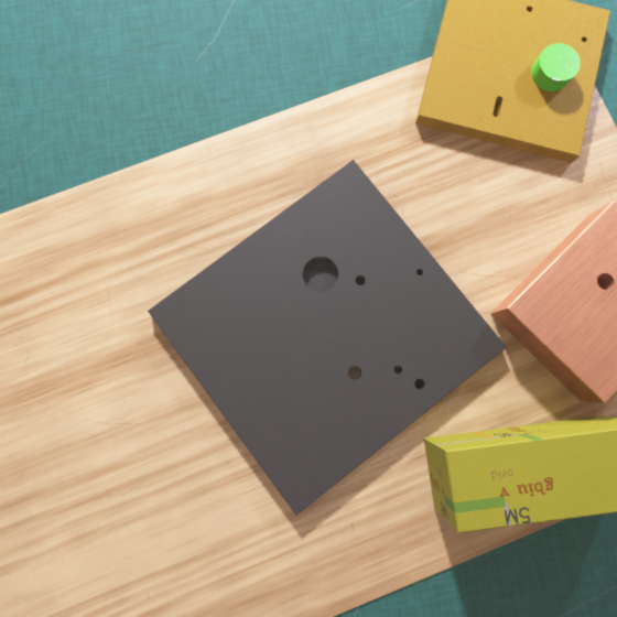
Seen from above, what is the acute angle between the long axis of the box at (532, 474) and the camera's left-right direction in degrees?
7
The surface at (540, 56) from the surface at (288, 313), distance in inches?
8.9
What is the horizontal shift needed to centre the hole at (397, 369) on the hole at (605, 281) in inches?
5.1
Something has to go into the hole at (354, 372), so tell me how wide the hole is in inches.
0.3
